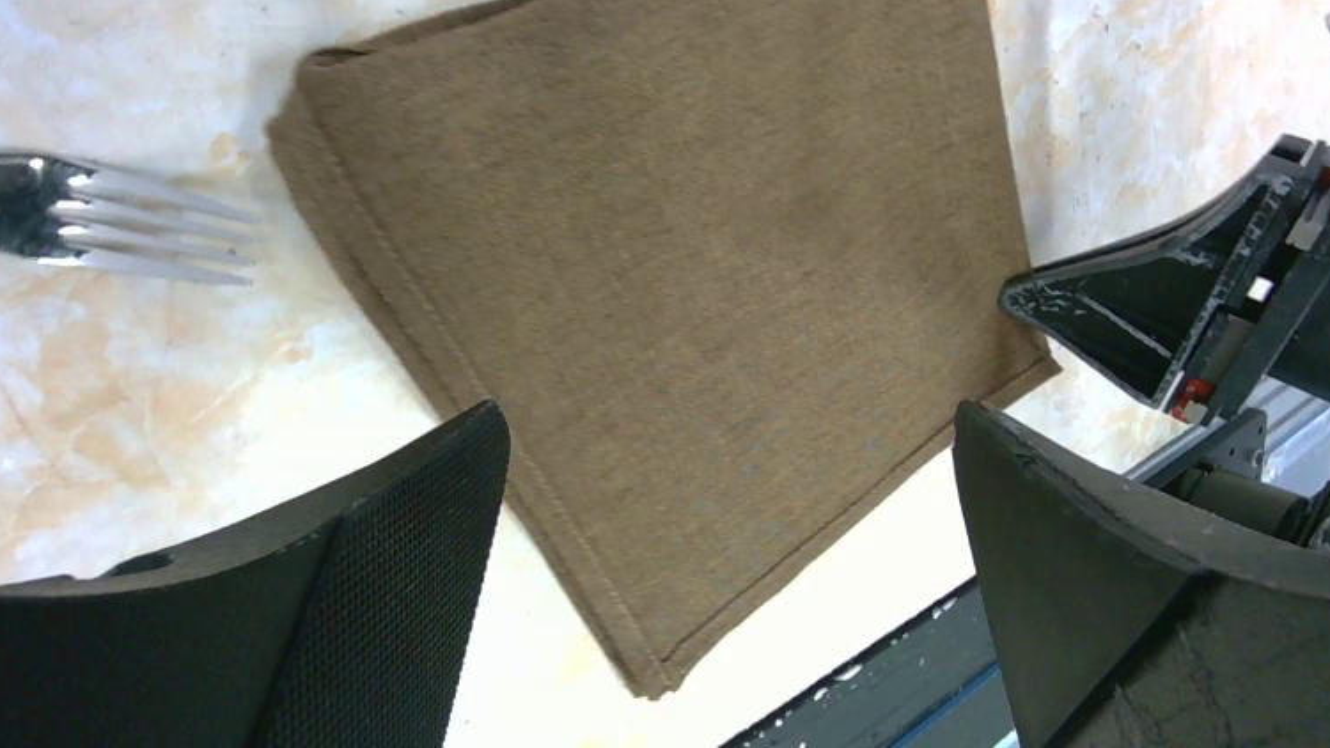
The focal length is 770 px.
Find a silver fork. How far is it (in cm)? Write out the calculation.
Position in the image: (62, 211)
Edges: (102, 270), (115, 169)
Size in pixels = √((115 - 102)² + (270 - 169)²) = 102 px
True size ≈ 2.3 cm
Depth = focal length × true size / size in pixels = 770 × 2.3 / 102 = 17.4 cm
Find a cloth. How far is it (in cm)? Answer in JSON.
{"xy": [648, 176], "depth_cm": 24.4}
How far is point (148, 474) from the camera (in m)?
0.187
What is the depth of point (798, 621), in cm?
33.2
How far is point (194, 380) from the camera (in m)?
0.188
